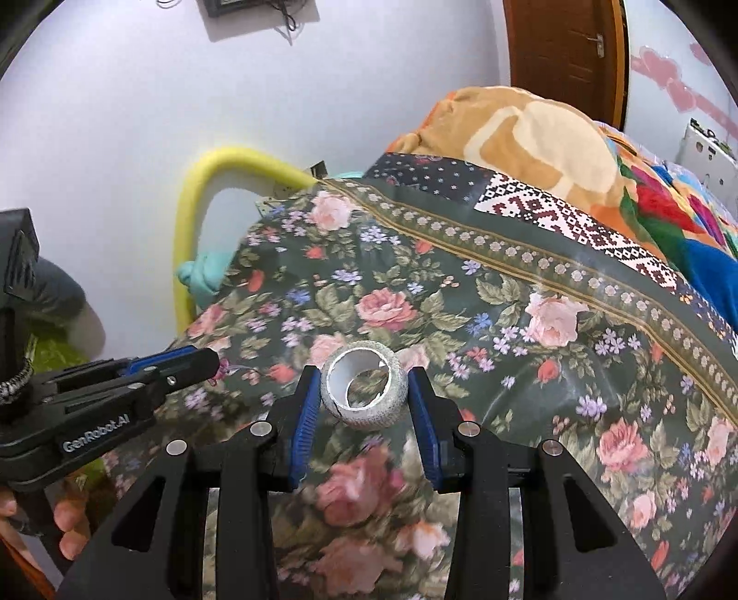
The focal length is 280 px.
Q1. I want to know how far point [319, 288] is from the camera.
(a) 7 inches (b) 4 inches (c) 11 inches (d) 18 inches
A1. c

Q2. When you look at this picture and think about how far things are from the camera, which would you say is nearer, point [379, 352] or point [243, 372]?
(a) point [243, 372] (b) point [379, 352]
A2. b

Q3. Compute the depth of point [264, 385] in camera coordinates.
(a) 15 inches (b) 9 inches (c) 5 inches
A3. b

Q4. Can you tell how far point [338, 88] is from the camera?
(a) 51 inches (b) 34 inches
A4. b

